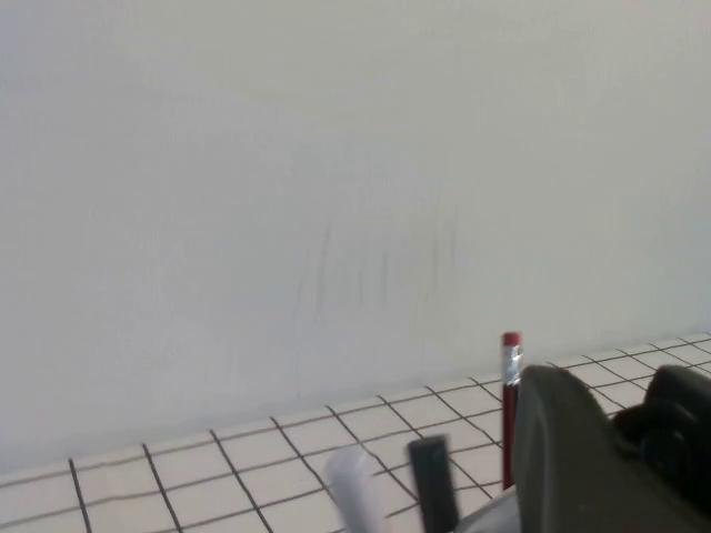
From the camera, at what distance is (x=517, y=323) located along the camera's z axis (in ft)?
2.12

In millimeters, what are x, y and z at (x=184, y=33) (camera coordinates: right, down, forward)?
(-112, -155, 441)

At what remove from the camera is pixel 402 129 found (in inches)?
20.90

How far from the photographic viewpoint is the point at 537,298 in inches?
25.55

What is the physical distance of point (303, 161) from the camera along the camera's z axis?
0.50 metres

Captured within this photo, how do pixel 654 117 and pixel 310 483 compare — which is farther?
pixel 654 117

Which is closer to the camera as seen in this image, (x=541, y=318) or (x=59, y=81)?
(x=59, y=81)

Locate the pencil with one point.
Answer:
(510, 412)

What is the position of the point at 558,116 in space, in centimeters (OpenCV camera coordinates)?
(17.5, -13.7, 59.3)

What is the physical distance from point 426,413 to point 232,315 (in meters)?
0.19

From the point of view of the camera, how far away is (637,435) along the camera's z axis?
116mm

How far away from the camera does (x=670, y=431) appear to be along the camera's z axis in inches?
4.22

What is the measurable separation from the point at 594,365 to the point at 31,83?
0.56m

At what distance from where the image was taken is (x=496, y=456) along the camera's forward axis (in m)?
0.52

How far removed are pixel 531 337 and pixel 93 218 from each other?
416 mm

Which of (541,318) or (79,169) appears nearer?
(79,169)

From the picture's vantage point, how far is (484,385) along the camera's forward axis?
2.083 feet

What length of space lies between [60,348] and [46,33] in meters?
0.20
